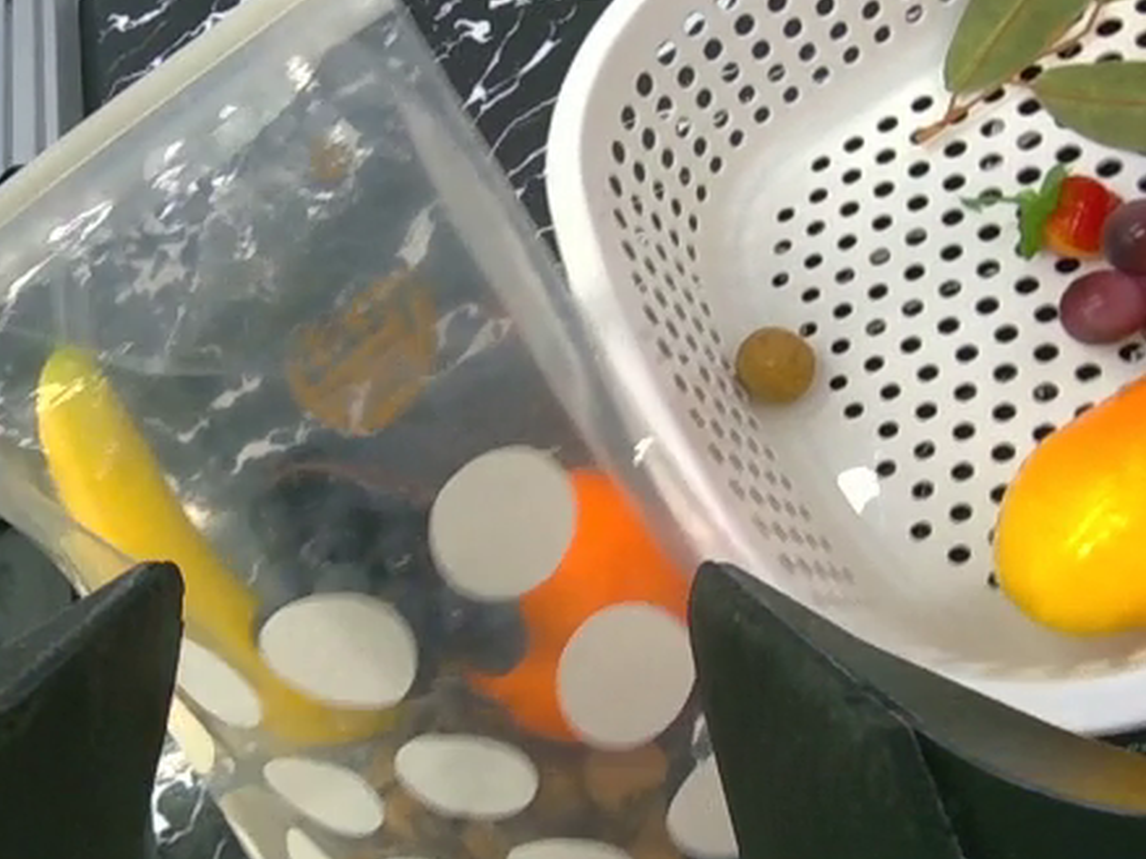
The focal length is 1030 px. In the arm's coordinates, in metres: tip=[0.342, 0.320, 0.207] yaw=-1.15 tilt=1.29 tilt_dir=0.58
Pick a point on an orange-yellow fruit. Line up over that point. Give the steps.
Orange-yellow fruit: at (1134, 523)
Where the gripper would land: (597, 656)
Gap right in the image ~ 0.102 m
Gap up in the image ~ 0.030 m
Image right, in the arm's axes = (cos(yaw), sin(yaw)) = (cos(-1.15), sin(-1.15)) = (0.408, -0.913)
Image up, in the arm's axes = (-sin(yaw), cos(yaw)) = (0.913, 0.408)
Move = gap right * image right + gap up * image up = 0.102 * (0.408, -0.913) + 0.030 * (0.913, 0.408) = (0.069, -0.081) m
Target = tip + move = (0.342, 0.320) + (0.069, -0.081) = (0.411, 0.239) m
Distance to move = sqrt(0.069**2 + (-0.081)**2) = 0.106 m
Lined up already (within 0.02 m)? 0.106 >= 0.02, so no
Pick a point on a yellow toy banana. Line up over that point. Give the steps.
Yellow toy banana: at (113, 489)
Where the gripper would land: (597, 656)
Gap right in the image ~ -0.063 m
Gap up in the image ~ 0.024 m
Image right, in the arm's axes = (cos(yaw), sin(yaw)) = (cos(-1.15), sin(-1.15)) = (0.408, -0.913)
Image up, in the arm's axes = (-sin(yaw), cos(yaw)) = (0.913, 0.408)
Move = gap right * image right + gap up * image up = -0.063 * (0.408, -0.913) + 0.024 * (0.913, 0.408) = (-0.004, 0.067) m
Target = tip + move = (0.342, 0.320) + (-0.004, 0.067) = (0.338, 0.387) m
Distance to move = sqrt((-0.004)**2 + 0.067**2) = 0.067 m
Lined up already (within 0.02 m)? 0.067 >= 0.02, so no
